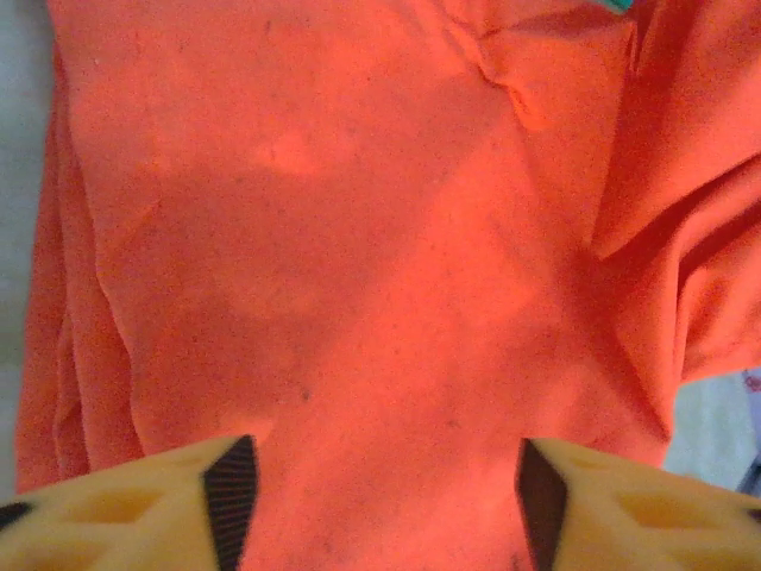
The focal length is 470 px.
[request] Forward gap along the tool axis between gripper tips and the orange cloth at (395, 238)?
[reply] 0.106 m
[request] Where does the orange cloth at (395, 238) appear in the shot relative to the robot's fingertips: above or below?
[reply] above
